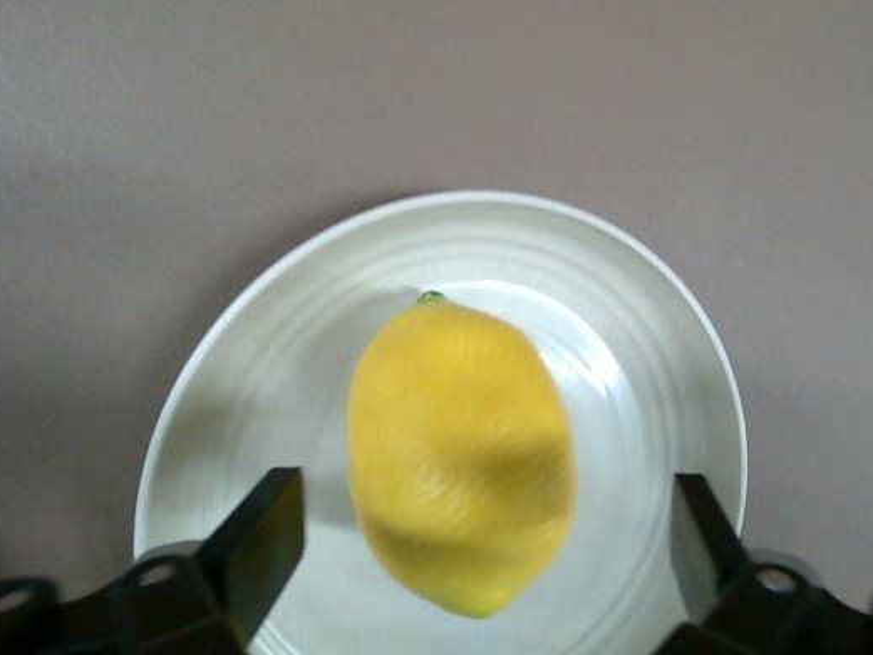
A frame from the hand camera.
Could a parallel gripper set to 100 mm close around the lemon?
yes
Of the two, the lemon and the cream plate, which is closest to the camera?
the lemon
